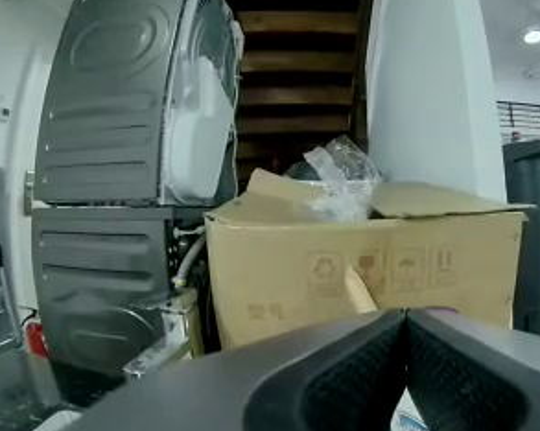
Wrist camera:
(1) Depth reading at the spot at pixel (439,8)?
1: 0.961 m
2: 0.654 m
3: 1.414 m
4: 0.445 m
Solution: 2
(2) How far does the camera sit from the spot at pixel (305,131)?
1: 2.291 m
2: 0.534 m
3: 1.106 m
4: 4.748 m
Solution: 1
(3) By how much does the camera's distance to the spot at pixel (312,30) exceed its distance to the spot at pixel (428,8)?
1: 0.276 m
2: 0.480 m
3: 1.450 m
4: 0.834 m
Solution: 4
